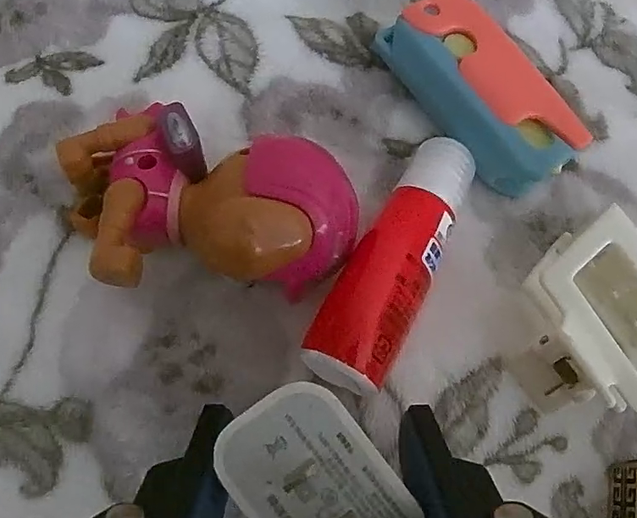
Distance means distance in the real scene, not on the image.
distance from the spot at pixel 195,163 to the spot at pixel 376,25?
0.090 m
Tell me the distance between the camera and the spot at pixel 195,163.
0.125 m
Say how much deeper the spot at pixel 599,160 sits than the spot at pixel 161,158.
0.042 m
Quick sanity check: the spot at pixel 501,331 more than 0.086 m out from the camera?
yes
